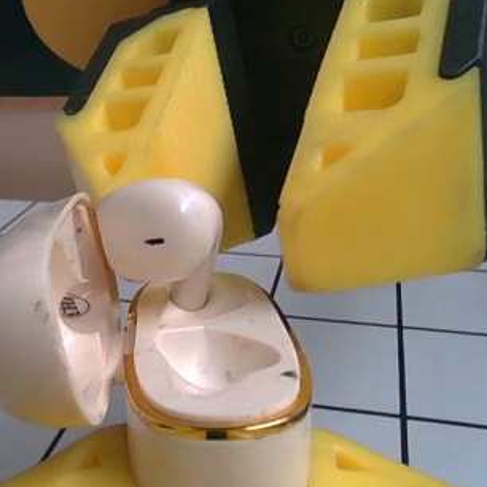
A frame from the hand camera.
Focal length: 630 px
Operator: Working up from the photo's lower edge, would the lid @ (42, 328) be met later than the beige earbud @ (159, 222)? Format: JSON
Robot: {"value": "no"}
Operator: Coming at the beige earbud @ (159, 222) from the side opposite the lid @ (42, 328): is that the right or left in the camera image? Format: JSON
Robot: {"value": "right"}
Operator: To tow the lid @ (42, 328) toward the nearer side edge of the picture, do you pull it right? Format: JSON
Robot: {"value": "no"}
